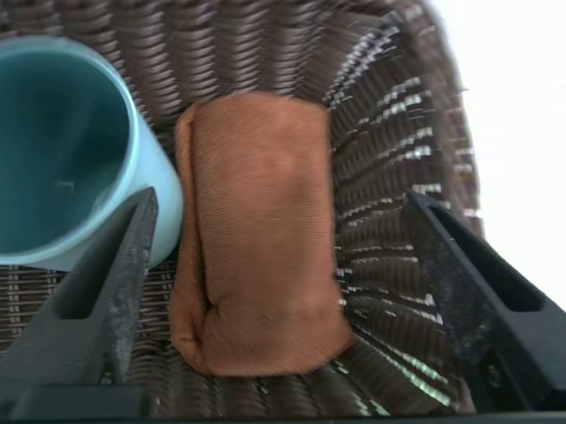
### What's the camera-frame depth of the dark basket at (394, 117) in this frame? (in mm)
~181 mm.

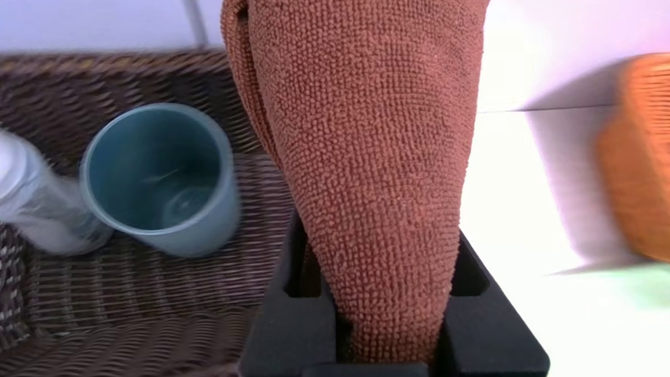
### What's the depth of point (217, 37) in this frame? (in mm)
~235 mm.

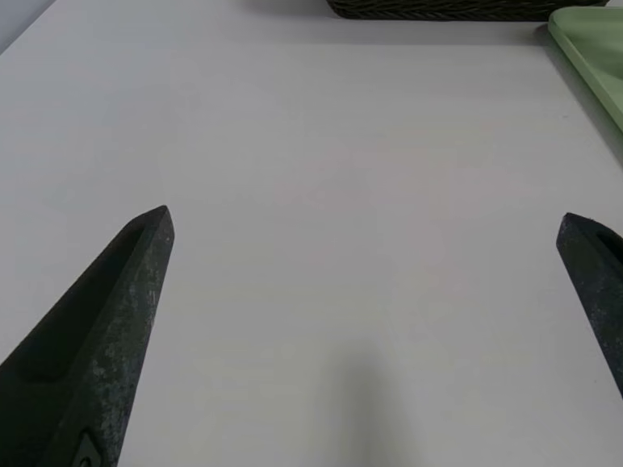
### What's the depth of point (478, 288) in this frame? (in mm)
~222 mm.

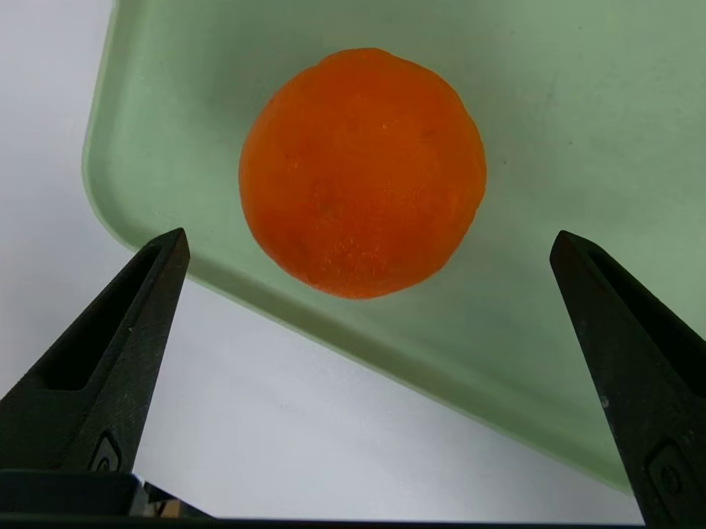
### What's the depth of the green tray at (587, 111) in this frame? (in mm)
~171 mm.

